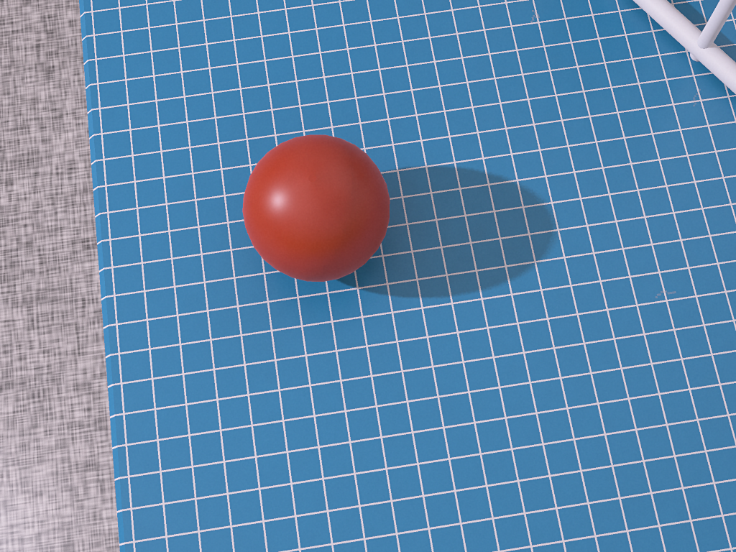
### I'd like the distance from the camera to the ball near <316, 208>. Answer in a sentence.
The ball near <316, 208> has a depth from the camera of 10.7 in.

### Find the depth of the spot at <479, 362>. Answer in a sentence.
The spot at <479, 362> appears at a camera distance of 11.8 in.

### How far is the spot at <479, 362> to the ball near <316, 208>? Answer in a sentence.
A string stretched from the spot at <479, 362> to the ball near <316, 208> would measure 2.8 in.

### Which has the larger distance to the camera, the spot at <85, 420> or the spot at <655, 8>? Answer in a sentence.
Measured from the camera, the farther of the spot at <85, 420> and the spot at <655, 8> is the spot at <85, 420>.

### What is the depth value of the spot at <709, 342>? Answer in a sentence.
By my estimate, the spot at <709, 342> is 11.9 in from the camera.

